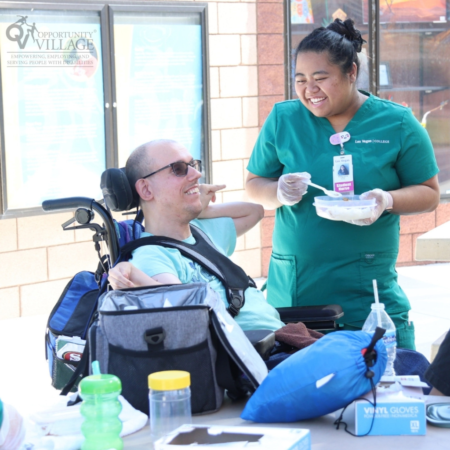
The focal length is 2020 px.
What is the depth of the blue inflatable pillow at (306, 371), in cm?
436.1
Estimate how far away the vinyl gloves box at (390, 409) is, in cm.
433.7
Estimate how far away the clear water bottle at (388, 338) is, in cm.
468.8
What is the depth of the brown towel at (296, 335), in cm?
485.8
